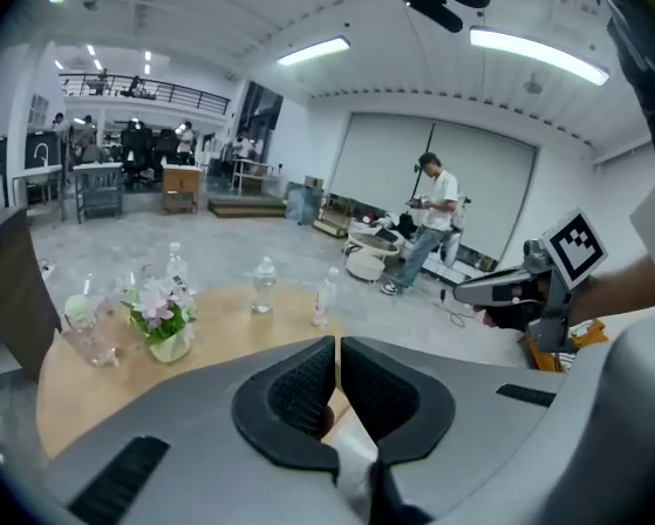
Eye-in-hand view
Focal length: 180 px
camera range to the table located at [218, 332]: 19 inches
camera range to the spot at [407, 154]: 102 inches
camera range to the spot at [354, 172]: 128 inches
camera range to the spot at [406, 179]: 108 inches
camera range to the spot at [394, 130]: 102 inches
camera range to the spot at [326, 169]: 135 inches
